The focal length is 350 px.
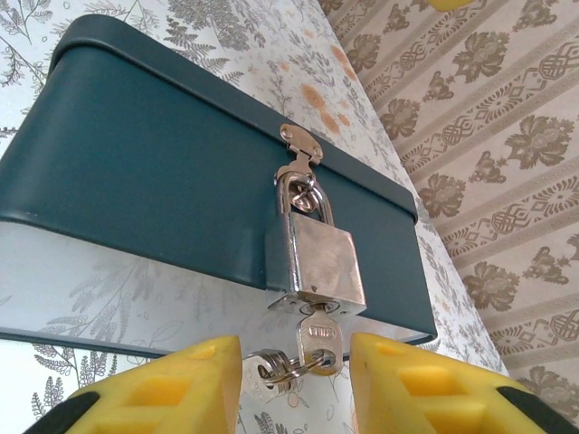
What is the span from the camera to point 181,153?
0.353ft

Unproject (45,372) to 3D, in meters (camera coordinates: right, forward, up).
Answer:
(-0.114, 0.161, -0.072)

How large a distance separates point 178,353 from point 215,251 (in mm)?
30

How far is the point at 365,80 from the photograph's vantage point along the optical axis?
1.977 ft

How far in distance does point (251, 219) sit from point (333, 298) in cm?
3.6

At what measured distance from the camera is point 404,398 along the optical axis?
0.061 metres

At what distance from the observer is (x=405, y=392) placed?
62mm

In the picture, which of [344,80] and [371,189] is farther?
[344,80]

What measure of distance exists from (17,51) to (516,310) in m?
0.571

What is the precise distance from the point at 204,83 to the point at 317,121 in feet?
1.056

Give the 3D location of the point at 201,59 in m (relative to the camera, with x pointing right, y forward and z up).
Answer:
(-0.090, 0.346, 0.155)

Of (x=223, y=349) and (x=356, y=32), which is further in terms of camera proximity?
(x=356, y=32)

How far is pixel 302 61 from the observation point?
19.17 inches

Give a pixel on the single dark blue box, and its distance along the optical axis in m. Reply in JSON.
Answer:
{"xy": [154, 154], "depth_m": 0.101}

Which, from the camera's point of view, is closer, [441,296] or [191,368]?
[191,368]

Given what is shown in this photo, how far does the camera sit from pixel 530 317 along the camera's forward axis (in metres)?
0.444

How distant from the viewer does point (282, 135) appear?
0.140 m

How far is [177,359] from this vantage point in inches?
2.99
